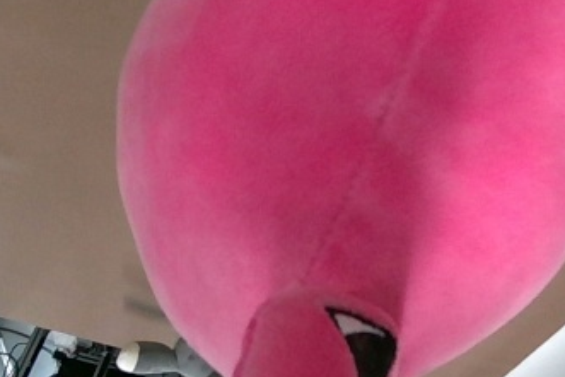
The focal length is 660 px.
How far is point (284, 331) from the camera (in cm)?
12.5
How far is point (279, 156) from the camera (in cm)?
15.8
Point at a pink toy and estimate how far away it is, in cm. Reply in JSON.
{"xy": [379, 79], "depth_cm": 16.0}
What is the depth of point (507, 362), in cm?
120.3
